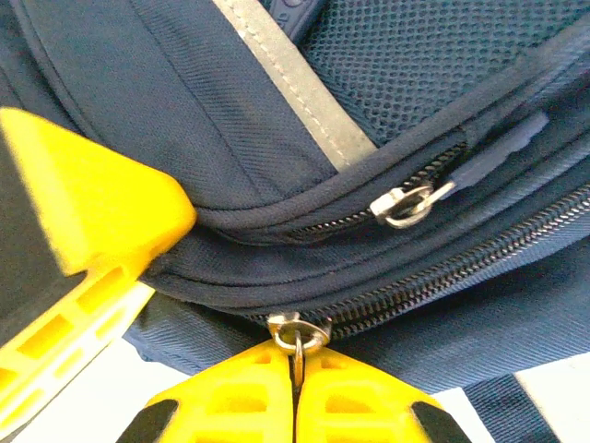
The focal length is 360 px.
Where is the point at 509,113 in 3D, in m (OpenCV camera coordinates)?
(0.042, -0.022, 0.071)

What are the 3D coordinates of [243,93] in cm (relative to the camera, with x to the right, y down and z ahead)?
(-1.3, -3.3, 9.2)

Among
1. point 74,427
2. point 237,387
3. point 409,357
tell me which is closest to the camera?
point 237,387

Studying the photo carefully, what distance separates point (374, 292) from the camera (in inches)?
3.26

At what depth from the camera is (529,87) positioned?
0.070 m

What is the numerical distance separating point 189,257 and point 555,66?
0.087 meters

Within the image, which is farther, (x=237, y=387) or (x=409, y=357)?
(x=409, y=357)

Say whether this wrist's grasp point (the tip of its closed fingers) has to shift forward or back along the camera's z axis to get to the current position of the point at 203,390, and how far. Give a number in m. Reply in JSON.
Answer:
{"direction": "back", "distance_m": 0.026}

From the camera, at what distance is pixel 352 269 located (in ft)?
0.272

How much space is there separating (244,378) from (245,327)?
1.24 inches

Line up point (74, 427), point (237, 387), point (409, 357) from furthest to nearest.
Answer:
point (74, 427)
point (409, 357)
point (237, 387)

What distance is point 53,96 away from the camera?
0.366 ft

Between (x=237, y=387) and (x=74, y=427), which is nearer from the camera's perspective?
(x=237, y=387)

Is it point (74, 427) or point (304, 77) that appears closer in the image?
point (304, 77)

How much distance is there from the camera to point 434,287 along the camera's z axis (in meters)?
0.081

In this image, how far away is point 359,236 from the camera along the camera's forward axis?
0.277ft

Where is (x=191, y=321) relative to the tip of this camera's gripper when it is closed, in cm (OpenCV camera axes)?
(-3.0, -0.9, 0.8)

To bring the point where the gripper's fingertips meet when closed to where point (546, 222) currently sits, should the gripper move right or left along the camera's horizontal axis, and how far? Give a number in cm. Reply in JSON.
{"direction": "right", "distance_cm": 5.2}

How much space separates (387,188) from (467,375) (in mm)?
56

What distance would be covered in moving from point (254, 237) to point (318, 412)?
0.136 feet

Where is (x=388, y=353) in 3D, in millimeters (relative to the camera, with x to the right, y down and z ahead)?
(25, 34, 96)

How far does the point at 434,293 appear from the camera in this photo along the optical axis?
0.267 ft

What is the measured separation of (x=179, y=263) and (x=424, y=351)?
0.220 feet

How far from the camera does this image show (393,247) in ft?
0.271

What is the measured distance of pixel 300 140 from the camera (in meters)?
0.086

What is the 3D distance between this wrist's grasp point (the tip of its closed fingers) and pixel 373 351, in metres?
0.021
